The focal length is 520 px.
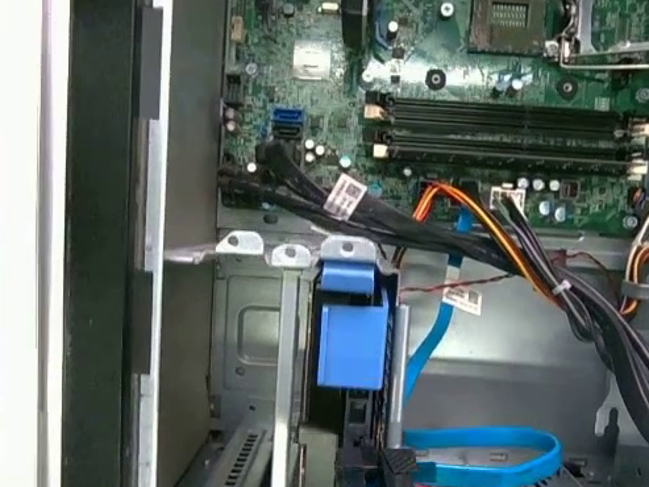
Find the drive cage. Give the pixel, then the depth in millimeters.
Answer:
[265,383], 325 millimeters

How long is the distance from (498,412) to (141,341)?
24.7 centimetres

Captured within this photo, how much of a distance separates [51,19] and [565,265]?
347 mm

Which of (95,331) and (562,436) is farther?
(562,436)

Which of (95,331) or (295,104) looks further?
(295,104)

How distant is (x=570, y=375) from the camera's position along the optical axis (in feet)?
1.050

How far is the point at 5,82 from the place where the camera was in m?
0.335

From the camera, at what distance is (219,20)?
0.290 meters

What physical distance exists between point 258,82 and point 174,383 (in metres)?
0.174

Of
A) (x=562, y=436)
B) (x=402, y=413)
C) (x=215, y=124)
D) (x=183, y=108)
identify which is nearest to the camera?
(x=402, y=413)

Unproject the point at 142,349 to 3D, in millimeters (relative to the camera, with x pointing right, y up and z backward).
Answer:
(-55, -32, -159)

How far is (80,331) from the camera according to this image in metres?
0.153

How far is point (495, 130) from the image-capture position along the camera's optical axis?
29.4 centimetres

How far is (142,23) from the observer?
6.10 inches

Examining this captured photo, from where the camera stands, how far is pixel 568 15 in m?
0.296

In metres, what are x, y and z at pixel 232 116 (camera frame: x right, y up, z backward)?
(-0.051, 0.071, -0.299)

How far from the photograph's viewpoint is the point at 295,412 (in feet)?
0.566

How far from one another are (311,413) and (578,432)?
23.1 centimetres
